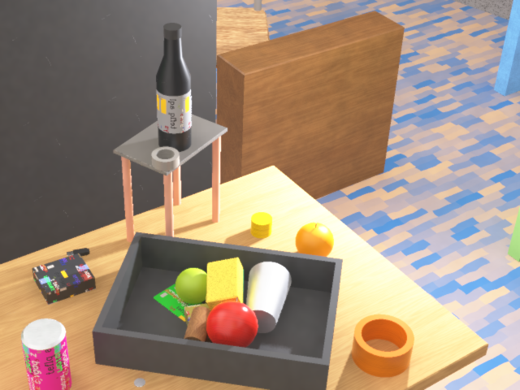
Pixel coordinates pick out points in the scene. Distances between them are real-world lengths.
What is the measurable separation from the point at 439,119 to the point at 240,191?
73.54 inches

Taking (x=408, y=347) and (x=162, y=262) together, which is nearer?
(x=408, y=347)

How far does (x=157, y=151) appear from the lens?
156.9 cm

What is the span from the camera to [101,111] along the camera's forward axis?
1.94m

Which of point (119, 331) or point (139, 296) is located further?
point (139, 296)

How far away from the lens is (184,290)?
61.21 inches

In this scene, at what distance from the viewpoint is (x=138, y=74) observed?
6.373ft

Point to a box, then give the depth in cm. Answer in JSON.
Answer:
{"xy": [63, 279], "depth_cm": 159.5}

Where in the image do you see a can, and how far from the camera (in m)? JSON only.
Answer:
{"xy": [46, 355], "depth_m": 1.343}

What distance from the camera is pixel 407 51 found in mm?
4027

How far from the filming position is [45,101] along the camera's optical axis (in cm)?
184.2

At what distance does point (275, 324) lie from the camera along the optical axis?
4.944 feet

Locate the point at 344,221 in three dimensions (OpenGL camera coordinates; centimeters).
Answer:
(28.2, -8.8, -299.9)

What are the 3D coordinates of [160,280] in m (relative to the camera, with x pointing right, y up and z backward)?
(-0.182, -0.157, -1.639)

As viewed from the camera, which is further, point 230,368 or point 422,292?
point 422,292

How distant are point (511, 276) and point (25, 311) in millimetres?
1722

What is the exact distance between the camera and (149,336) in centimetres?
142.4

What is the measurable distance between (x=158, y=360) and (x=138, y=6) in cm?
77.9

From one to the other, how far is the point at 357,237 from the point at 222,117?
112.1cm
